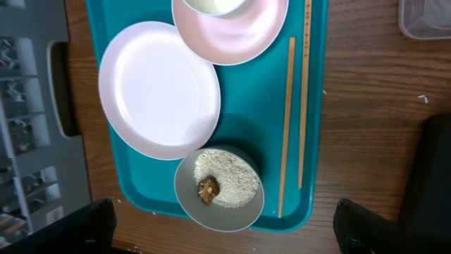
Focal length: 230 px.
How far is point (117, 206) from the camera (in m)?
0.425
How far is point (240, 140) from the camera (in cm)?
31.2
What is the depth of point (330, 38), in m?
0.252
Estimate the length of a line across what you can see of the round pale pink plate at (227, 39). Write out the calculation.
True span ≈ 10.5 cm
Opposite edges: (179, 32), (278, 32)
Span in the image = 278 - 179 = 99 px
